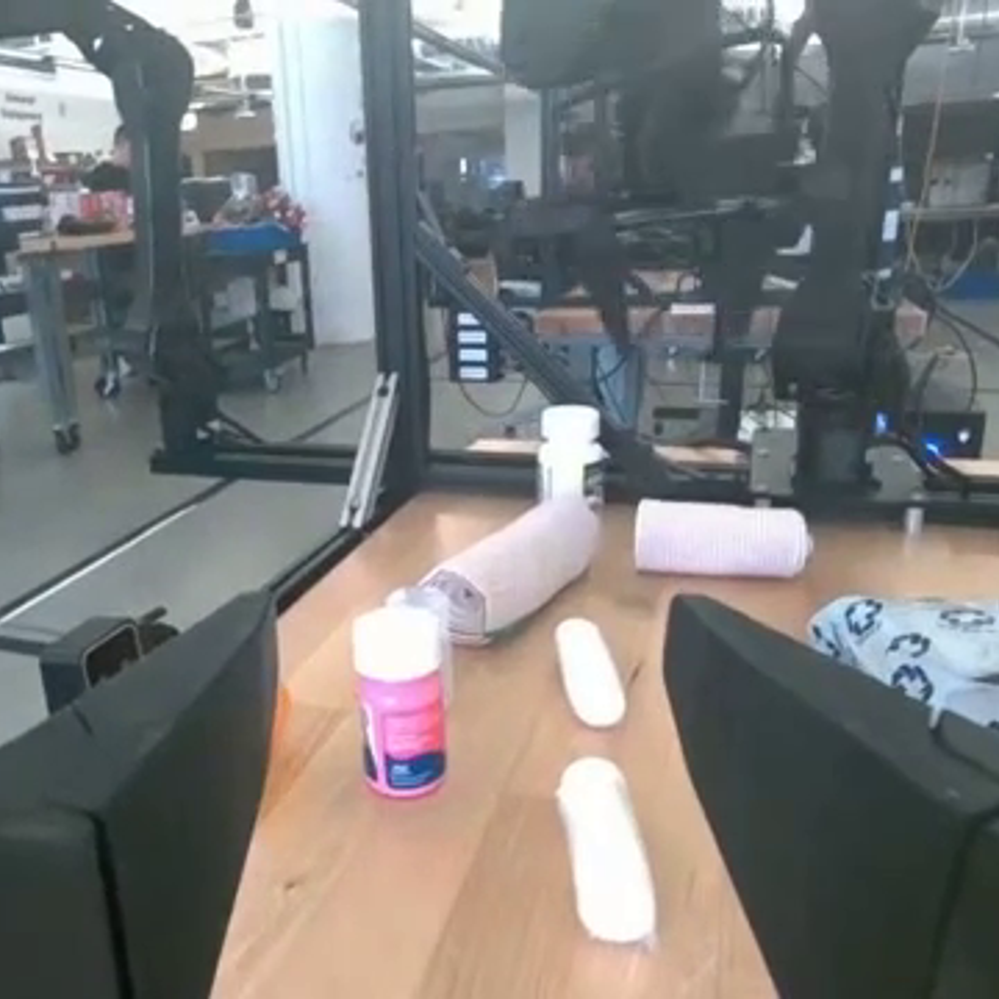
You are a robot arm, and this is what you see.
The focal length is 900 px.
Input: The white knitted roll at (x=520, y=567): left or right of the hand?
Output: right
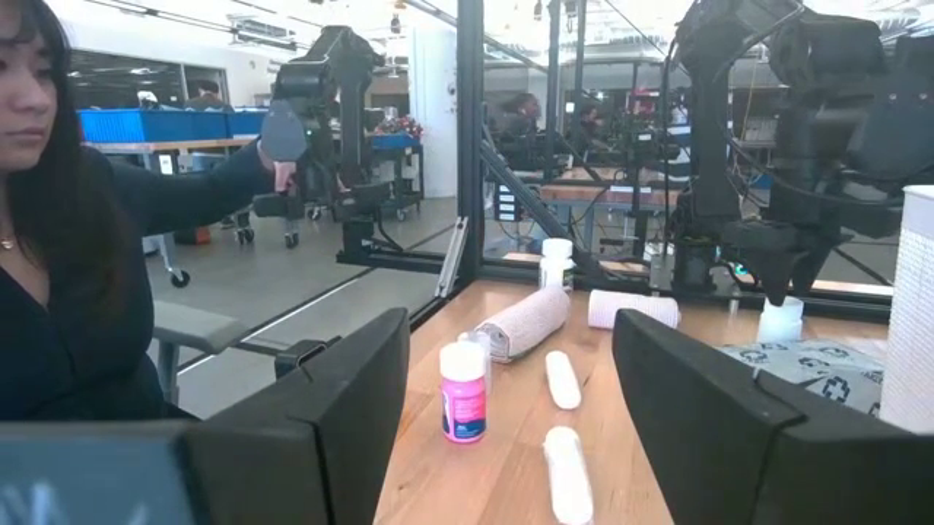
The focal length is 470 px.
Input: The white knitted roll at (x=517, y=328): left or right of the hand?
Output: right
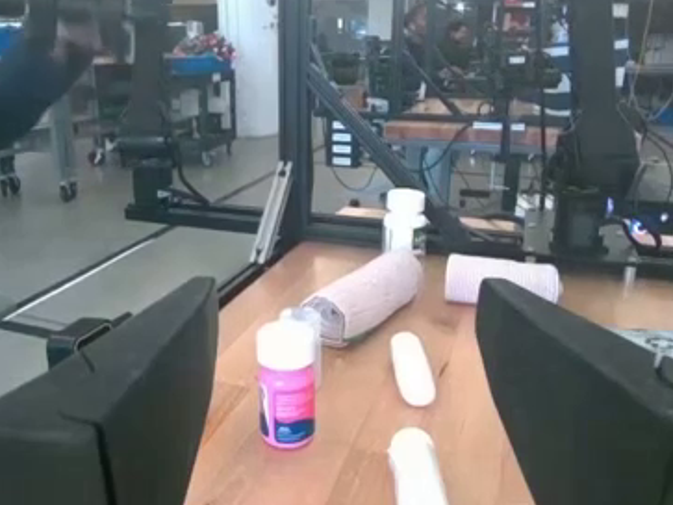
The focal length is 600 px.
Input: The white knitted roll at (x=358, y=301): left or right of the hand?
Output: right
